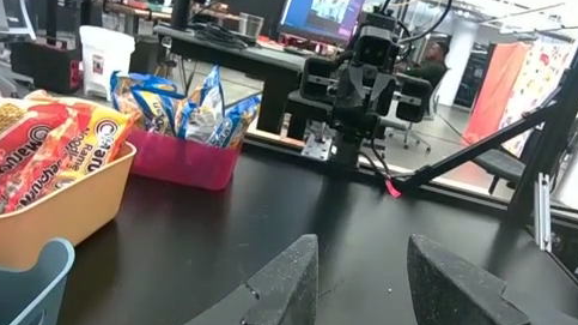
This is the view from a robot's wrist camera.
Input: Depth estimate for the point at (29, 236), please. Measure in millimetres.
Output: 296mm.
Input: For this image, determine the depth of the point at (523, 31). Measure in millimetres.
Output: 4482mm.
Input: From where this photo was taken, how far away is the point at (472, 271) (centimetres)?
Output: 7.6cm.
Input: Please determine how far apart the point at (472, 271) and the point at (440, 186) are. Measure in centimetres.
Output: 72.2cm.
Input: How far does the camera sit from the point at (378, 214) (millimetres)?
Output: 600mm.
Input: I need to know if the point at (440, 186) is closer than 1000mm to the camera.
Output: Yes.
